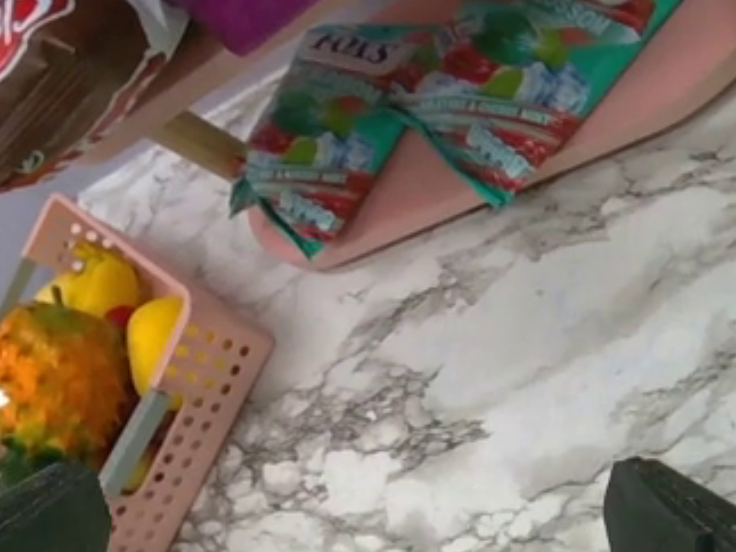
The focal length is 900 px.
more remote of the spot at pixel (707,96) and the spot at pixel (326,256): spot at pixel (326,256)
lens-to-spot at pixel (484,521) distance (centimetres): 45.7
the spot at pixel (329,361) depth from viewpoint (centimetres): 58.9
farther from camera (the spot at pixel (151,30) vs the spot at pixel (377,443)): spot at pixel (377,443)
range to the spot at pixel (424,331) (centimetres): 53.8
est. distance the spot at pixel (377,443) to the spot at pixel (424,331) (centimetres): 7.3
